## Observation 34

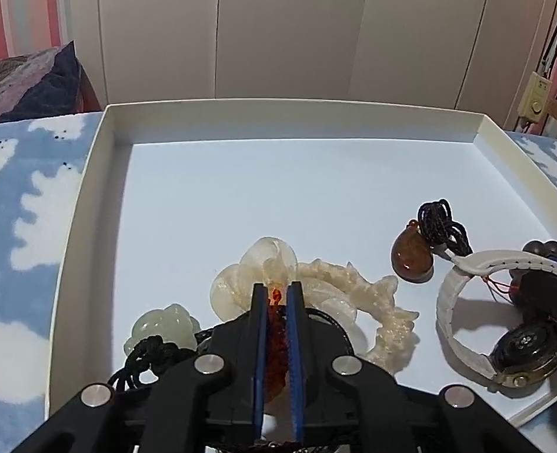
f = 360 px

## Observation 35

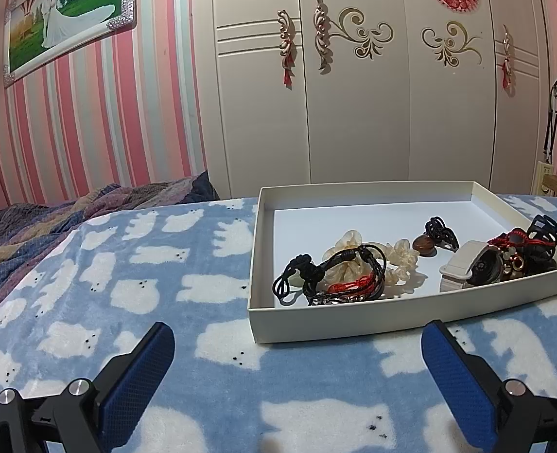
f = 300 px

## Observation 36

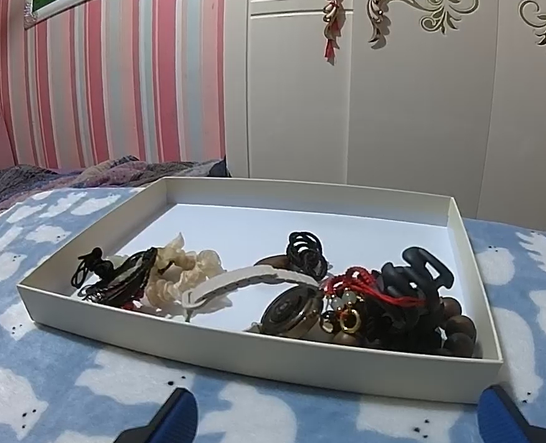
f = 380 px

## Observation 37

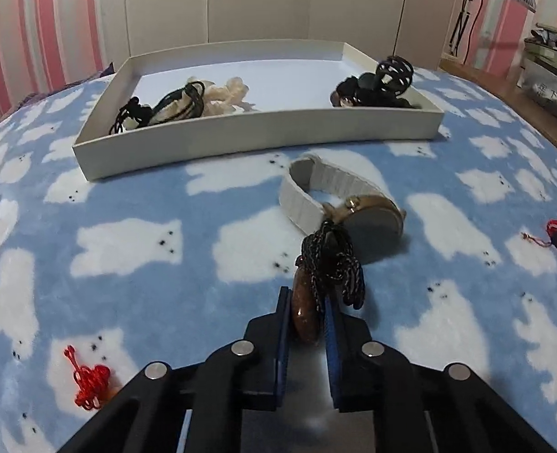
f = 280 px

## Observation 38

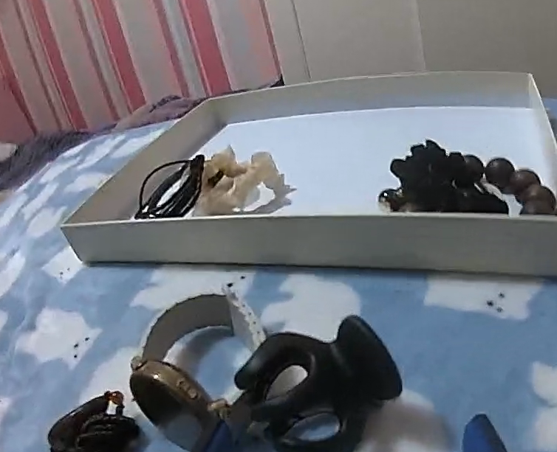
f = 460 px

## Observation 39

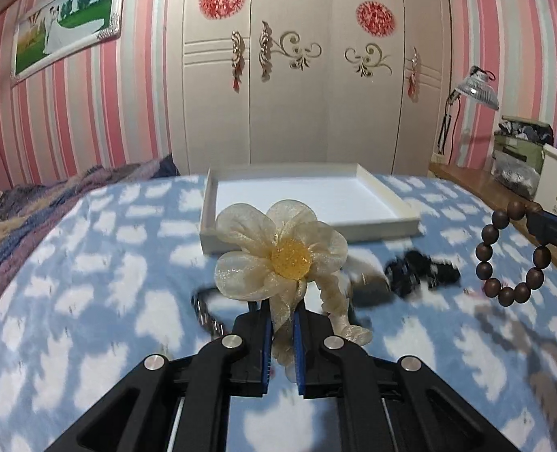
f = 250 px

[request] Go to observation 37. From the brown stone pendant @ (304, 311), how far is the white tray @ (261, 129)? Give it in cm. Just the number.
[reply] 14.1
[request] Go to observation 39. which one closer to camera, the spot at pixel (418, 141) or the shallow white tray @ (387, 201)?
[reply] shallow white tray @ (387, 201)
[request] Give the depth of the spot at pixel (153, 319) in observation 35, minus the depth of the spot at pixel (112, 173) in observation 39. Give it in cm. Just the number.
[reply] -98.9
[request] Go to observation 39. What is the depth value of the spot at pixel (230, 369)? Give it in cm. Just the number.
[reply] 6.6
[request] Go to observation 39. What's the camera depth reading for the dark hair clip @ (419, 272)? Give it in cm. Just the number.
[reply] 27.5
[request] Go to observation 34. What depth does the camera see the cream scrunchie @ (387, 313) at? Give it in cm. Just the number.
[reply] 14.7
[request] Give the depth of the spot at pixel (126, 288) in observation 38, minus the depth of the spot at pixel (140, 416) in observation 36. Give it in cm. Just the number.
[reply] 10.2
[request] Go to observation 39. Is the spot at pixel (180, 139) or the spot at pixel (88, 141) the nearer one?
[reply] spot at pixel (180, 139)
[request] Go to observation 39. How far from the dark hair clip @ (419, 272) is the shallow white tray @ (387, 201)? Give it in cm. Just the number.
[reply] 19.8
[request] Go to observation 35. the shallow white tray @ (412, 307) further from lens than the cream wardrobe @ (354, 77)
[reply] No
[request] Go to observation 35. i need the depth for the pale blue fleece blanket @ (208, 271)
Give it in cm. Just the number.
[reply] 29.3
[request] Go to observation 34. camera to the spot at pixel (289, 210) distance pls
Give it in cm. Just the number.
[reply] 22.0
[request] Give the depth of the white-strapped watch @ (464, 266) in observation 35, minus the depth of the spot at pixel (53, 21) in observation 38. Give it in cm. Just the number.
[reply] -200.1
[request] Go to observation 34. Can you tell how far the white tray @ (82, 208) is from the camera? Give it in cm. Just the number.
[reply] 16.0
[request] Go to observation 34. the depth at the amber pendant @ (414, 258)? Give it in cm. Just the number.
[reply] 19.3
